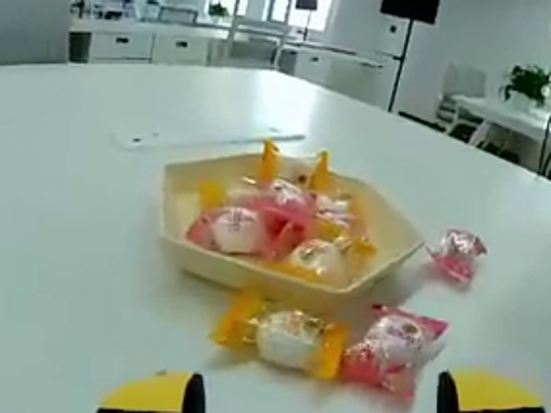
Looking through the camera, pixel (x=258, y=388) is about 19.1 cm away.
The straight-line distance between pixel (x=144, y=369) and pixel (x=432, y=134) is 81.9 cm.
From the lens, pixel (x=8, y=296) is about 20.4 cm away.
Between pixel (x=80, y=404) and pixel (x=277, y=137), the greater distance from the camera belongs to pixel (x=277, y=137).
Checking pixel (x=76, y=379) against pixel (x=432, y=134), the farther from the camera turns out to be pixel (x=432, y=134).
